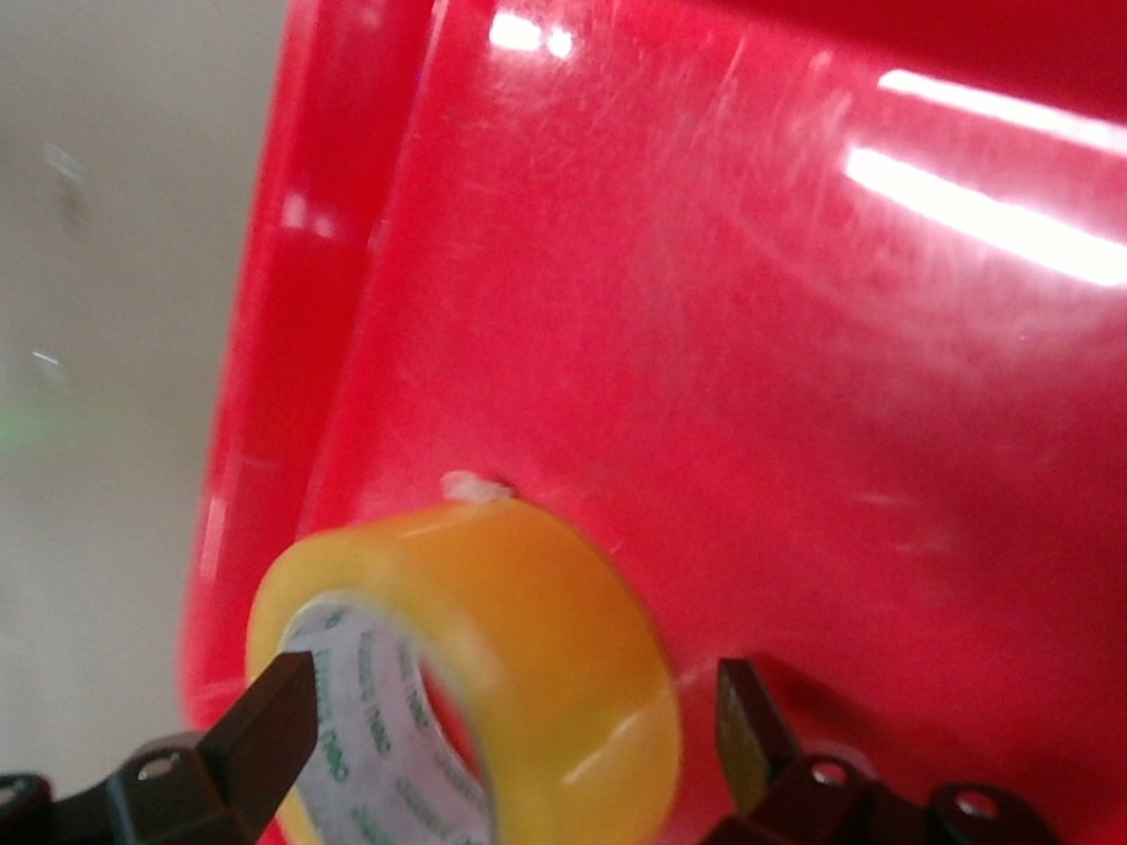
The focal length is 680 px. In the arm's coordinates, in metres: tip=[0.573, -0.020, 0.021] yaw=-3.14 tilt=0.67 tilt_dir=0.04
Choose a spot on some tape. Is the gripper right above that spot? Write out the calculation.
Tape: at (490, 599)
Spot straight below the gripper: (578, 640)
Error right in the picture ~ 0.005 m (measured parallel to the ground, though from here the point appears left of the landing spot)
Error up in the picture ~ 0.025 m
Picture right, in the arm's axes = (cos(yaw), sin(yaw)) = (cos(-3.14), sin(-3.14)) = (-1.000, -0.002)
Picture up, in the arm's axes = (-sin(yaw), cos(yaw)) = (0.002, -1.000)
Move = error right * picture right + error up * picture up = 0.005 * (-1.000, -0.002) + 0.025 * (0.002, -1.000) = (-0.005, -0.025) m
New position = tip + move = (0.573, -0.020) + (-0.005, -0.025) = (0.568, -0.045) m
Distance to move = sqrt((-0.005)**2 + (-0.025)**2) = 0.025 m
Lined up (within 0.02 m)? 0.025 >= 0.02, so no
